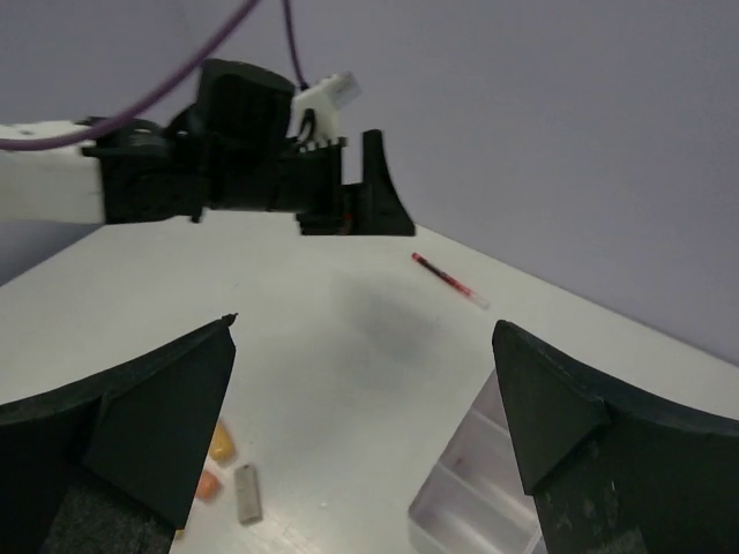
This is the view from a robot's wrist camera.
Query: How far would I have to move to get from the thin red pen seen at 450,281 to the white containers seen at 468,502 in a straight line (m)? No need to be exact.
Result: Approximately 0.32 metres.
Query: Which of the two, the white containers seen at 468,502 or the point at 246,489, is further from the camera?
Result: The point at 246,489.
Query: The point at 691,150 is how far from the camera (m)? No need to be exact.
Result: Approximately 0.44 metres.
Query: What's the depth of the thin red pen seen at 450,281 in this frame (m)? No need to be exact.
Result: Approximately 0.66 metres.
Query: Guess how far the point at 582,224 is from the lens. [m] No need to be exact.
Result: Approximately 0.56 metres.
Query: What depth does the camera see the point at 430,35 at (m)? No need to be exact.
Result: Approximately 0.53 metres.
